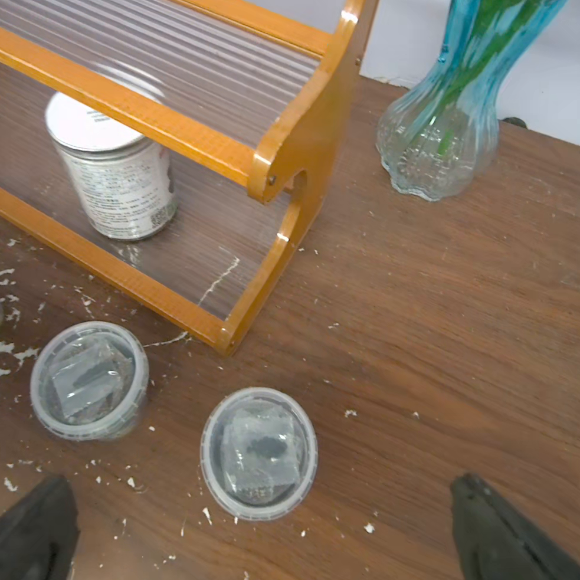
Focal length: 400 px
is it lined up with the white-lidded jar seen at (116,162) within 5 cm or not
Answer in JSON.
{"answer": false}
What is the depth gap between the gripper fingertips and the white-lidded jar seen at (116,162), along the approach direction only, in centimeters? Answer in JSON.
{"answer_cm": 22.6}
